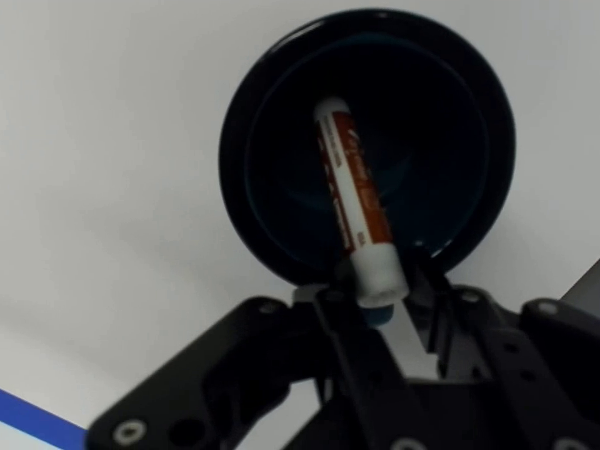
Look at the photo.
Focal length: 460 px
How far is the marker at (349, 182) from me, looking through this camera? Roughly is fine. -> 17 cm.
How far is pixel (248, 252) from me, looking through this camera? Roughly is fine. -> 26 cm.
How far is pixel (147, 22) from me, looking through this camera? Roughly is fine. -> 22 cm.
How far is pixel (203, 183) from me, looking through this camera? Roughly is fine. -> 25 cm.
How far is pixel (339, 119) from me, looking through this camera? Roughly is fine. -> 19 cm.
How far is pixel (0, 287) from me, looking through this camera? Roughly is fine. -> 26 cm.
